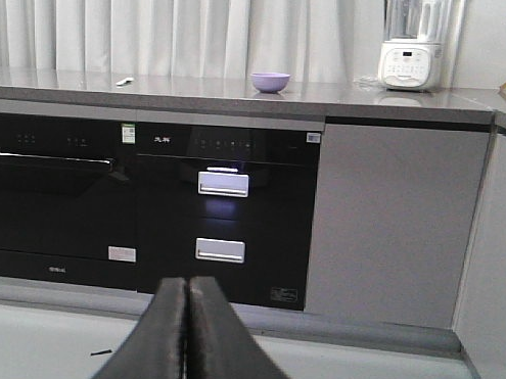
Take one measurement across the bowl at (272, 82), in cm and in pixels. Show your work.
Actual size ≈ 11.1 cm
Edge pixels: (253, 82), (287, 82)
Size in the image = 287 - 253 = 34 px
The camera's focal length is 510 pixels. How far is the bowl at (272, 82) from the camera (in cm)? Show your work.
Depth = focal length * actual size / size in the image = 510 * 11.1 / 34 = 166.5 cm
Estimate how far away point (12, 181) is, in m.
1.740
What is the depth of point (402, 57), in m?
1.745
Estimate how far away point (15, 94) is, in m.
1.645
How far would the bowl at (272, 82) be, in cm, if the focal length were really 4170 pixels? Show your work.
Depth = focal length * actual size / size in the image = 4170 * 11.1 / 34 = 1361.4 cm
